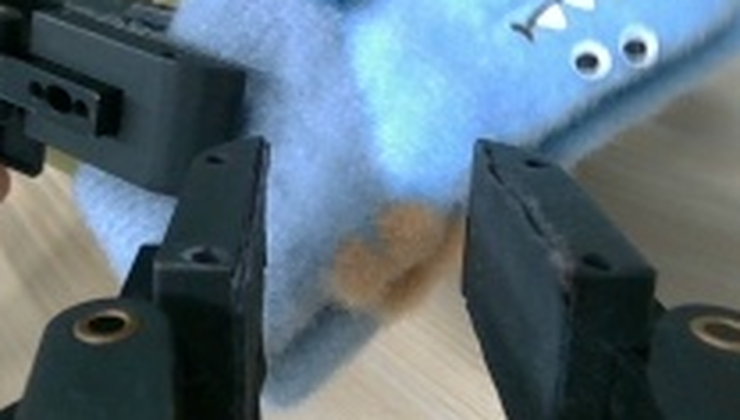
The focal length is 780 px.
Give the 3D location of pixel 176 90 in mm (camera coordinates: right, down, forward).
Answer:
(-31, -19, 121)

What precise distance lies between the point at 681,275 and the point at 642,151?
0.03m

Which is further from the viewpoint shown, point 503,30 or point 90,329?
point 503,30

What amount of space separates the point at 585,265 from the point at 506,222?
0.01m

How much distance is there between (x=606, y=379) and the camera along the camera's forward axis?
7.6 centimetres

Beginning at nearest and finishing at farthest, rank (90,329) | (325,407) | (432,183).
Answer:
(90,329)
(432,183)
(325,407)

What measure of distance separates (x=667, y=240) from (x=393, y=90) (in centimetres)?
8.7

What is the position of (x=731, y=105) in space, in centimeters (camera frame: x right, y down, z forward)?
(8.2, -2.5, 18.5)

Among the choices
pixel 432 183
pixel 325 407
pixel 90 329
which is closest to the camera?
pixel 90 329

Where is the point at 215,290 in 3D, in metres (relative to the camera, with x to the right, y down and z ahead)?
(-0.014, 0.007, 0.069)

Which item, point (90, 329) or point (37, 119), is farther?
point (37, 119)

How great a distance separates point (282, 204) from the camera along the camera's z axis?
121 mm

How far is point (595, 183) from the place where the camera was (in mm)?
195

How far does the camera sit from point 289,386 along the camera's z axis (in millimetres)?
130

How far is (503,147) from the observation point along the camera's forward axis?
0.10 m

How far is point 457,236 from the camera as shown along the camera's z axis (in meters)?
0.12

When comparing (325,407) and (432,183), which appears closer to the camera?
(432,183)

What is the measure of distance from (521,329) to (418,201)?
36 mm

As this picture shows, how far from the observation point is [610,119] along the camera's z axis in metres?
0.13

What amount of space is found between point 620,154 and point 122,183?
120mm

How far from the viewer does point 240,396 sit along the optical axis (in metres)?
0.07

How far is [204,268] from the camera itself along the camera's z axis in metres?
0.07
